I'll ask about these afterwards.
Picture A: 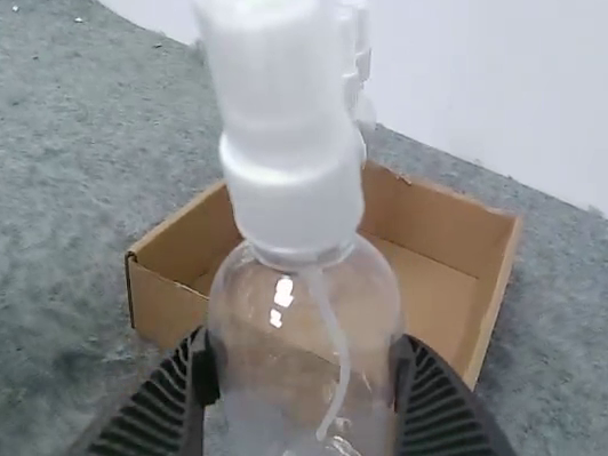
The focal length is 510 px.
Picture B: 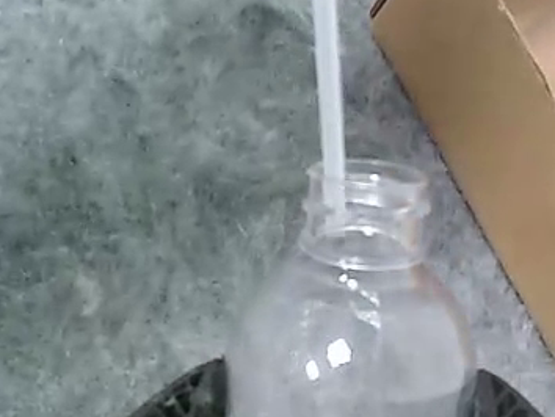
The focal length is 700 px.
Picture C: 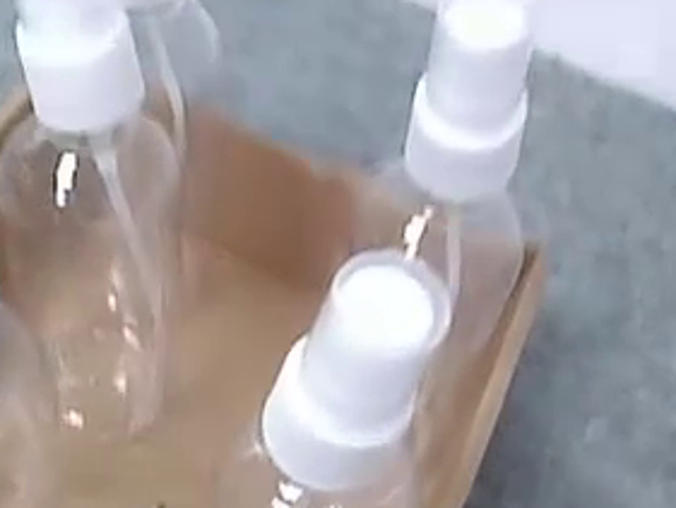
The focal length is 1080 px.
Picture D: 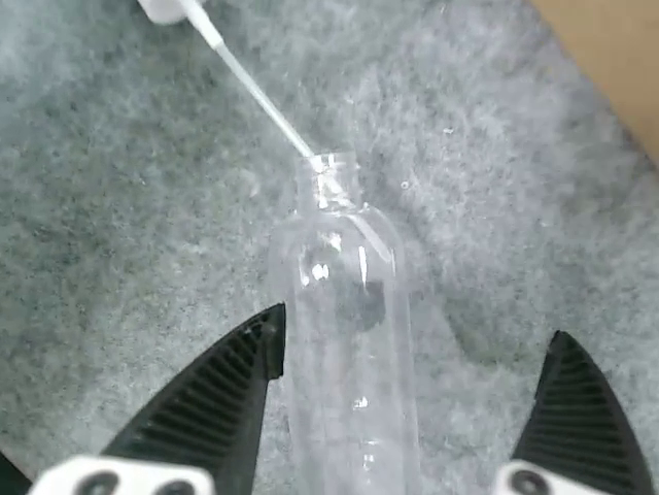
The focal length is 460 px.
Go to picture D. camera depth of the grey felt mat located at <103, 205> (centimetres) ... 15.7
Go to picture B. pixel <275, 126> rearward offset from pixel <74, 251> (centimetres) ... 2.7
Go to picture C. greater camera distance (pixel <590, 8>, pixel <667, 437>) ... pixel <590, 8>
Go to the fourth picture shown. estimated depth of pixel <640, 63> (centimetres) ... 13.2
